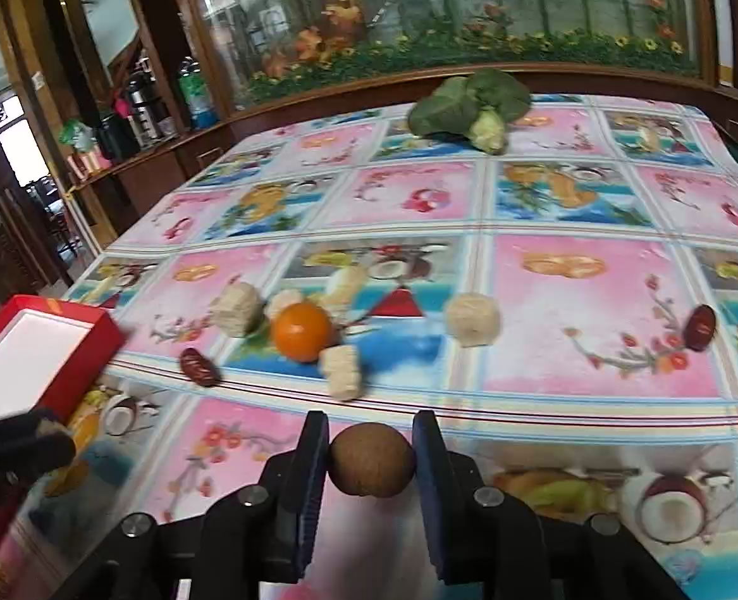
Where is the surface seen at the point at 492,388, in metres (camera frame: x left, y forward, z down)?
(-0.054, 0.161, 0.038)

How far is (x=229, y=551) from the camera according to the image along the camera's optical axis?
57mm

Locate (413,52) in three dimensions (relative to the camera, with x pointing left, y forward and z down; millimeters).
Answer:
(-146, 1104, -828)

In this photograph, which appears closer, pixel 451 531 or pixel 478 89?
pixel 451 531

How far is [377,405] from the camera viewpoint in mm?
169

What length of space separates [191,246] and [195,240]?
12mm

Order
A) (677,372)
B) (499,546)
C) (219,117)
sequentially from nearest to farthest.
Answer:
(499,546) < (677,372) < (219,117)

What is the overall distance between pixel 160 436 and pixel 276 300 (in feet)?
0.334

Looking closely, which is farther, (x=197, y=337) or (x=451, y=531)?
(x=197, y=337)

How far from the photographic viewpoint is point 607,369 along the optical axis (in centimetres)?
15.1

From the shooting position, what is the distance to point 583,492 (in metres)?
0.114

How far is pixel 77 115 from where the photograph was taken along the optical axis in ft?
4.806

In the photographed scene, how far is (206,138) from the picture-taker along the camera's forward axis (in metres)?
1.339

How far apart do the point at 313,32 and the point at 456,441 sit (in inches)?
54.28

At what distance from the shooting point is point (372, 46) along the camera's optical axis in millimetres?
1128

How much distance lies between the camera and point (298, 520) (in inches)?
2.69

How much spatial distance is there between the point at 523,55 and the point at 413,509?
1294mm

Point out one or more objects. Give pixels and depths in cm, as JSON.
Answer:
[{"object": "leafy green vegetable", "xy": [467, 109], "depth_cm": 35.8}, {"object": "round brown fruit", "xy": [372, 458], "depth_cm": 10.1}]
